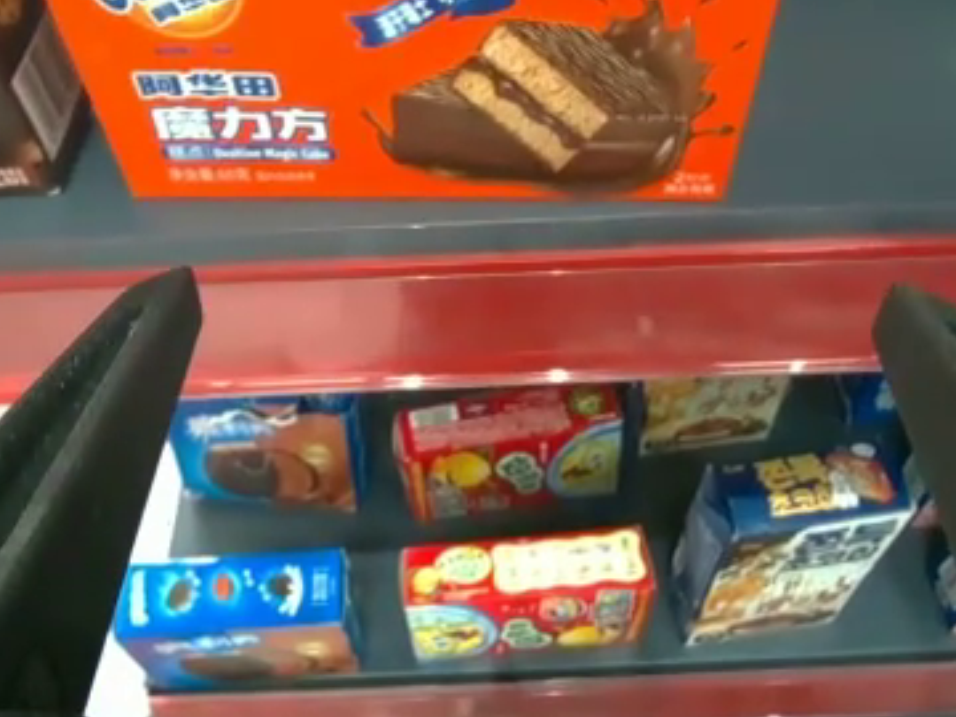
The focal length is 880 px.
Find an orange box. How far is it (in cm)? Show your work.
Pixel: (375, 35)
Opposite edges: (65, 33), (766, 33)
Size in the image = 766 − 65 = 701 px
True size ≈ 15.3 cm
Depth = focal length × true size ÷ size in the image = 880 × 15.3 ÷ 701 = 19.2 cm
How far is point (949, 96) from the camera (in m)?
0.254
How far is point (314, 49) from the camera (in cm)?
19.6
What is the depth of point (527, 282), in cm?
21.8
